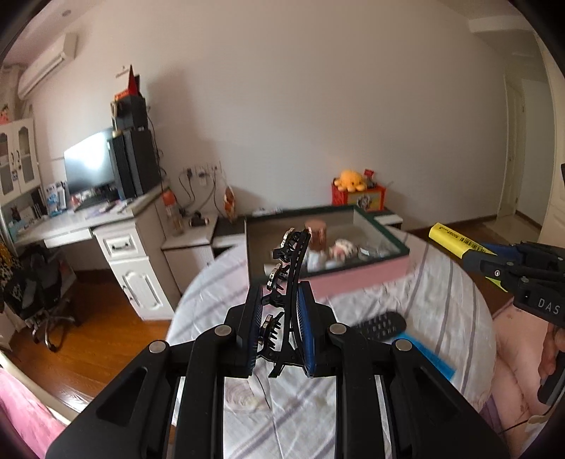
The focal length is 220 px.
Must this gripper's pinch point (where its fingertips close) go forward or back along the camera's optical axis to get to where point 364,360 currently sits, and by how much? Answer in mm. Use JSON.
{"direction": "back", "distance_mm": 74}

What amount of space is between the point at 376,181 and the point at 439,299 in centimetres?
137.5

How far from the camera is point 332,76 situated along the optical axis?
1117 mm

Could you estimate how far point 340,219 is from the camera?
1.754ft

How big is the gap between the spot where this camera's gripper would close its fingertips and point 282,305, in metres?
0.021

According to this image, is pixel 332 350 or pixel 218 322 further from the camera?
pixel 218 322

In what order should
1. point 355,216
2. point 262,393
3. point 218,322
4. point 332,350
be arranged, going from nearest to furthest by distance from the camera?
point 332,350, point 262,393, point 218,322, point 355,216

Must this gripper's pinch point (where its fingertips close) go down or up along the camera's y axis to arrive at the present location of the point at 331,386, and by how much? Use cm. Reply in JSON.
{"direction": "down", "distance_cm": 14.0}

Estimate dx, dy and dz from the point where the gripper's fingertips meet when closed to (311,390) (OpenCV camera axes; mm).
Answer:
(40, 142, 64)

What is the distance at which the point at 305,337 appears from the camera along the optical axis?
7.6cm

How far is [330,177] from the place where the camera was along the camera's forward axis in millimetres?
1422

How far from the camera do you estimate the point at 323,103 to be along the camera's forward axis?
119.8cm

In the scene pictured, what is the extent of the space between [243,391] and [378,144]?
160.7 centimetres

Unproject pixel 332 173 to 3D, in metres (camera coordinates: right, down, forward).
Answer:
(0.375, -0.399, 1.410)

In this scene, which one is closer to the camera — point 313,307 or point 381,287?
point 313,307

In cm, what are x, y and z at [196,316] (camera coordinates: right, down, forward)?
(-12.5, 13.2, 30.7)

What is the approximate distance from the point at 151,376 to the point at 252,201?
1.407 m

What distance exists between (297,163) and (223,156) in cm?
47.2

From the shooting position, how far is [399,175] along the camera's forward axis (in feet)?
4.832

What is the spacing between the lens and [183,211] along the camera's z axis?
1.355m

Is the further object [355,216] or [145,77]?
[145,77]

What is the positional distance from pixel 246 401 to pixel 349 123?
59.41 inches

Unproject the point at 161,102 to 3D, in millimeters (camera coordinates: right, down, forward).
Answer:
(-725, -822, 1053)

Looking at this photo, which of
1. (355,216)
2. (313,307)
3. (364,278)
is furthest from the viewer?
(355,216)

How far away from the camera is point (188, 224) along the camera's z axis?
4.206 ft

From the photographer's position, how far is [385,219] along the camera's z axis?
4.053 ft

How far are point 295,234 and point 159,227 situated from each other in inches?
45.46
